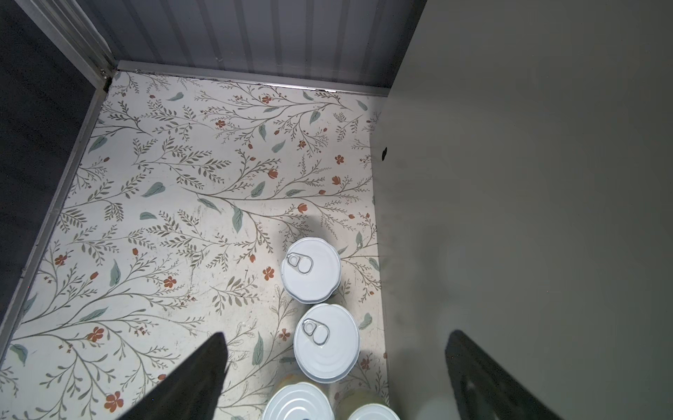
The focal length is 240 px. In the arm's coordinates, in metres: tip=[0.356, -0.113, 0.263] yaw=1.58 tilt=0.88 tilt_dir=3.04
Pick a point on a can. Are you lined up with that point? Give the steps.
Can: pixel (312, 261)
Where the gripper would land if lowered vertically: (312, 328)
Error right in the image ~ -0.003 m
Error up in the image ~ 0.071 m
Image right, in the arm's axes = (cos(yaw), sin(yaw)) = (cos(1.58), sin(1.58)) = (-0.009, 1.000)
Image up, in the arm's axes = (-sin(yaw), cos(yaw)) = (-1.000, -0.009)
Move = error right * image right + error up * image up = -0.003 * (-0.009, 1.000) + 0.071 * (-1.000, -0.009) = (-0.071, -0.004) m
New position = tip + move = (0.356, -0.113) + (-0.071, -0.004) = (0.285, -0.117) m
Distance to move = sqrt((-0.071)**2 + (-0.004)**2) = 0.071 m
Lined up (within 0.02 m)? 0.071 >= 0.02, so no
